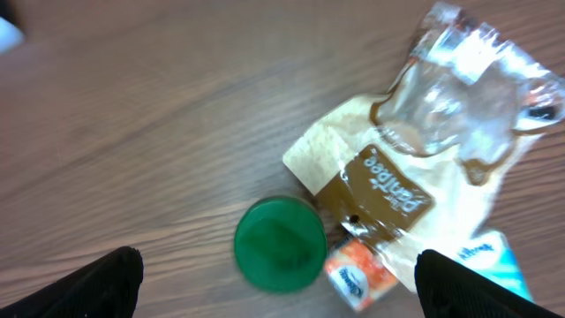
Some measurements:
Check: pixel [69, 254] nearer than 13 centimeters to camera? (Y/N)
N
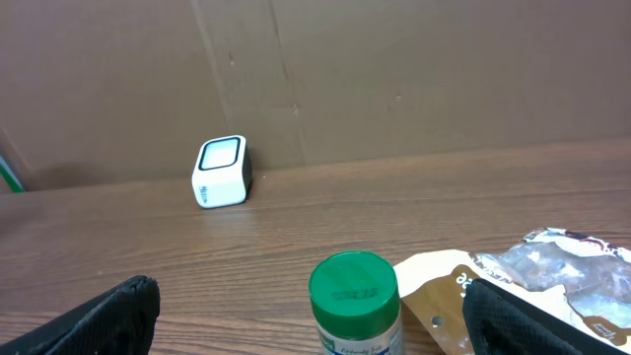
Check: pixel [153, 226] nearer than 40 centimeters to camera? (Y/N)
N
